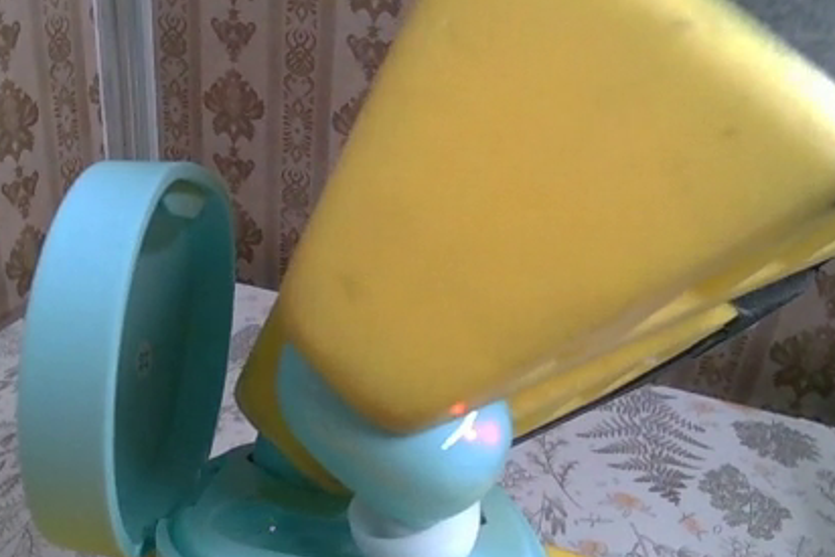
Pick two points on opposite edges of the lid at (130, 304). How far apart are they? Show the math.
Actual span ~ 3.5 cm
Edges: (99, 554), (148, 162)
Span in the image = sqrt((148 - 99)**2 + (554 - 162)**2) = 395 px
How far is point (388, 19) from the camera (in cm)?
69.0
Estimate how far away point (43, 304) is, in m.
0.06
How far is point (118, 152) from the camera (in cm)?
83.3
